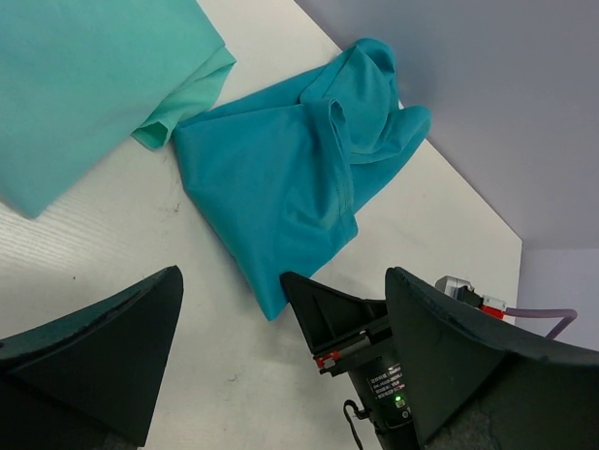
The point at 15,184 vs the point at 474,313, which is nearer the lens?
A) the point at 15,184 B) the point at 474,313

B) the point at 474,313

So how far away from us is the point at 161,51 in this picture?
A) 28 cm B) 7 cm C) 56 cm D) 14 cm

A) 28 cm

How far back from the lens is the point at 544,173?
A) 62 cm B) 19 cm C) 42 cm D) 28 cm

A) 62 cm

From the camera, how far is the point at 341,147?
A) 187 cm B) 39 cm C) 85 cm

B) 39 cm

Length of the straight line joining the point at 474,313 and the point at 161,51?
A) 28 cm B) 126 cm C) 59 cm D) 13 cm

A) 28 cm

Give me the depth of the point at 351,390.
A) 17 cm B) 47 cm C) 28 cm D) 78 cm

B) 47 cm

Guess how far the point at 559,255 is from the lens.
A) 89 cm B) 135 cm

A) 89 cm

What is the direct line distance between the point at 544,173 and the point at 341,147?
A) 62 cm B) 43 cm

B) 43 cm

